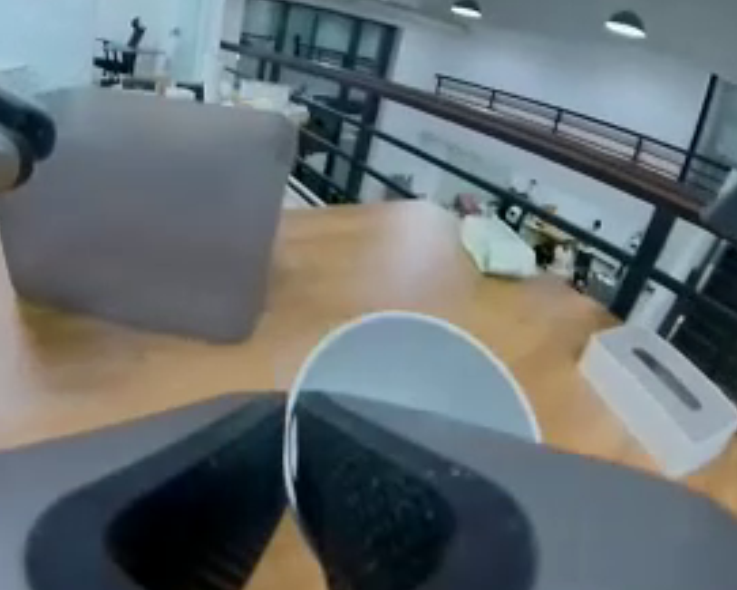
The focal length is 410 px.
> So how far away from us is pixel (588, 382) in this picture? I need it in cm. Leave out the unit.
59.7
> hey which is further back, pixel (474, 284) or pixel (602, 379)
pixel (474, 284)
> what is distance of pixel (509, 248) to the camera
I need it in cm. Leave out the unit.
78.8
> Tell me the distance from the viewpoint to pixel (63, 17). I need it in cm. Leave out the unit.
199.6
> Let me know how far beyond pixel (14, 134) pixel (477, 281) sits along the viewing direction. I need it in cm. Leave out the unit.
66.5
